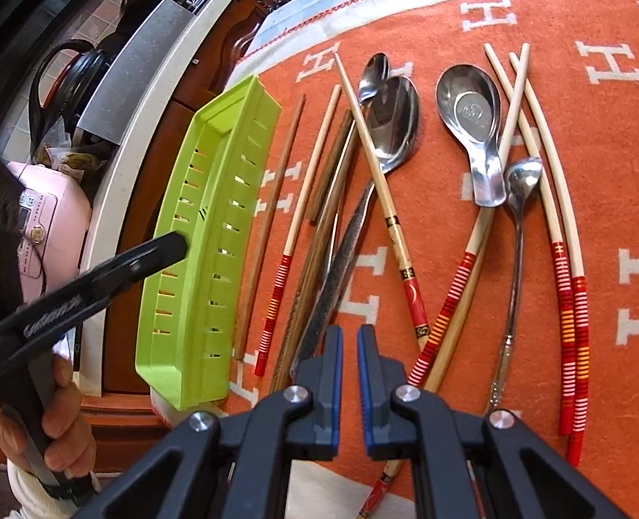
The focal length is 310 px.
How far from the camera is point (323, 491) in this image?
0.514 feet

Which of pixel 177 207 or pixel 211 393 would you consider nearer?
pixel 211 393

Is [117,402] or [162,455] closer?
[162,455]

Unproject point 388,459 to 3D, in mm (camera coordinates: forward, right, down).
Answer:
(67, 17, 53)

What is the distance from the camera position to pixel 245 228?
0.838ft

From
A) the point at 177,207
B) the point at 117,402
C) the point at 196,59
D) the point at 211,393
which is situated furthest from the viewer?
the point at 196,59

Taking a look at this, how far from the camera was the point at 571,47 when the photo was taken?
0.113 meters

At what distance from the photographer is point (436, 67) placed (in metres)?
0.179

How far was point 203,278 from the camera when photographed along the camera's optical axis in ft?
0.716

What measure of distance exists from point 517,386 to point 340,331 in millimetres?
88

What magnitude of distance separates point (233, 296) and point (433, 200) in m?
0.171

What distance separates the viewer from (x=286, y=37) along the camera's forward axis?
335mm

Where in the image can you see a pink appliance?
[47, 219]

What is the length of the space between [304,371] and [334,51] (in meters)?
0.295

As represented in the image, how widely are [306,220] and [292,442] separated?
0.169 metres

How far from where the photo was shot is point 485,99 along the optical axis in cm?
14.5

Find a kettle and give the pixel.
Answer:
[72,74]

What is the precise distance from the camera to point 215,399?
222mm

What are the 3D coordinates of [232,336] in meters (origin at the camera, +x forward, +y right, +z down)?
(0.241, -0.073, 0.063)
